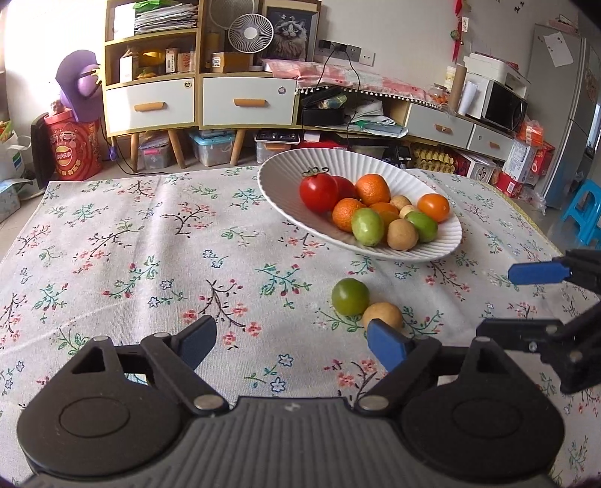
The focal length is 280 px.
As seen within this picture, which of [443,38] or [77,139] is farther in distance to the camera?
[443,38]

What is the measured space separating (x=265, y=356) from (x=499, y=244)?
0.316 metres

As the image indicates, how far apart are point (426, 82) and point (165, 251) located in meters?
1.653

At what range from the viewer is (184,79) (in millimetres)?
817

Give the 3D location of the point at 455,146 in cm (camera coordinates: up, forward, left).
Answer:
(60.2, 125.3, -89.8)

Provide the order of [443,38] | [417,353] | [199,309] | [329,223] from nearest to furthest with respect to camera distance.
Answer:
1. [417,353]
2. [199,309]
3. [329,223]
4. [443,38]

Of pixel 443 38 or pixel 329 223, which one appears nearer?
pixel 329 223

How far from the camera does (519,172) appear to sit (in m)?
1.301

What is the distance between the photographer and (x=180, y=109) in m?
0.894

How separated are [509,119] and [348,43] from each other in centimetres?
107.1

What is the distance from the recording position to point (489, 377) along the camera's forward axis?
58 mm

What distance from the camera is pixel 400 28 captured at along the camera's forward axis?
3.337 feet

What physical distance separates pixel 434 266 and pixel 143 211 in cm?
30.0

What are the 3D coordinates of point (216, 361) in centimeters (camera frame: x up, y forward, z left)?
(-6.4, 16.0, 4.6)

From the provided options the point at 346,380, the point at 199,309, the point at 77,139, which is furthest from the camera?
the point at 77,139

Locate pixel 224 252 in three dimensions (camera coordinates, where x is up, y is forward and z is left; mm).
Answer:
(4, 228, 56)

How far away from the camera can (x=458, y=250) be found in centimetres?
27.7

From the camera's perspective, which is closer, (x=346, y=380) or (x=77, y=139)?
(x=346, y=380)

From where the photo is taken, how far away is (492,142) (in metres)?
1.265

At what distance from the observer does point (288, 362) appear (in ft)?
0.542

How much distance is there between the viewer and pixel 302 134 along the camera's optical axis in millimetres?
1132

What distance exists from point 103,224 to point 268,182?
6.96 inches

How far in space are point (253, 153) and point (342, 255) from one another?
107.6 centimetres
